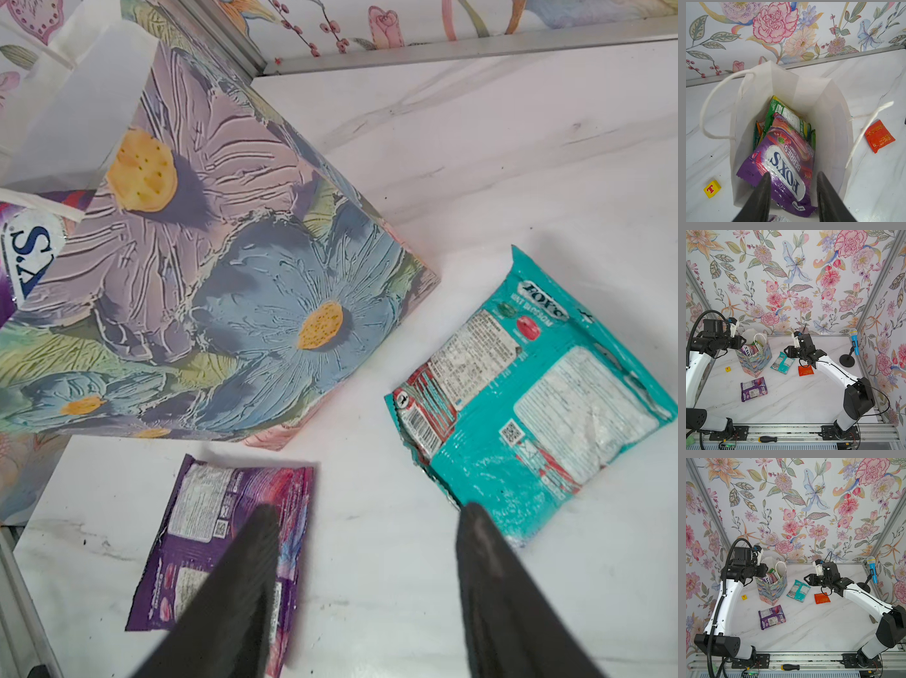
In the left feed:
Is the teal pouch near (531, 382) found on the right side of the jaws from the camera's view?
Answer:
Yes
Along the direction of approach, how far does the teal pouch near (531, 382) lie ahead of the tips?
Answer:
15.5 cm
